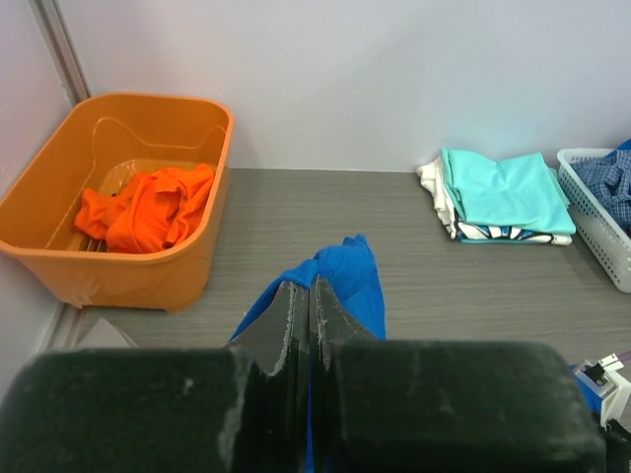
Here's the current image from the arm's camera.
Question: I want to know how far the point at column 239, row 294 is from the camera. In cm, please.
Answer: 63.8

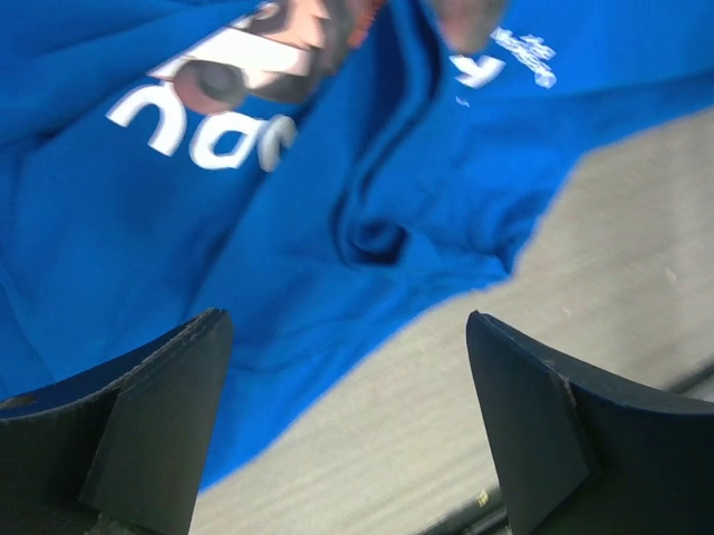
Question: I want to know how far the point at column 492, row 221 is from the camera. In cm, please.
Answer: 25.9

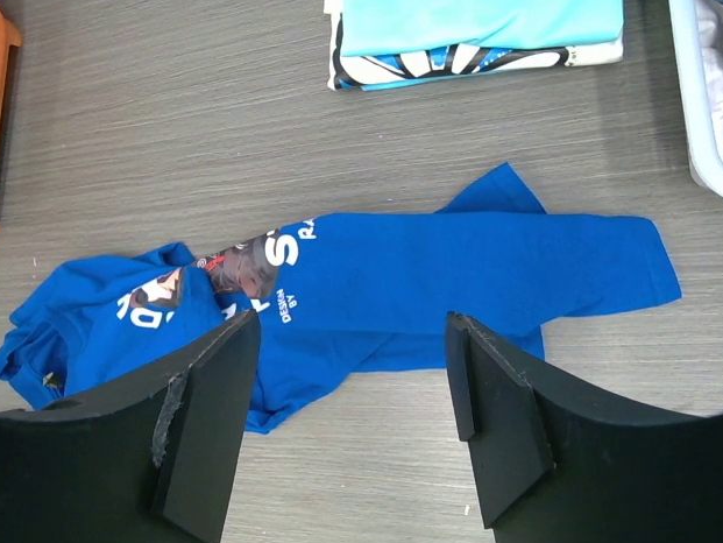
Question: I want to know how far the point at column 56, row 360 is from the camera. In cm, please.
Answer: 48.7

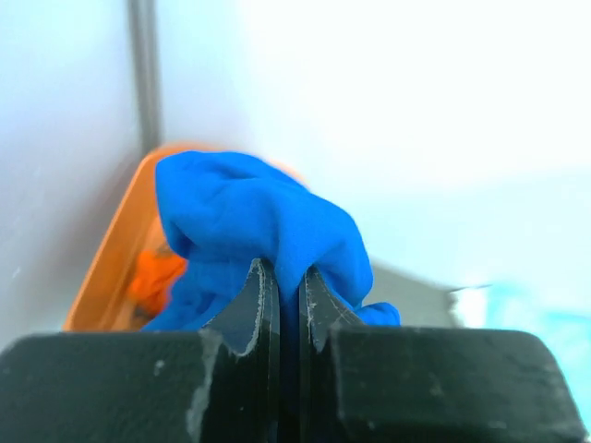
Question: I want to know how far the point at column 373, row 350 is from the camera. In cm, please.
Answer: 3.3

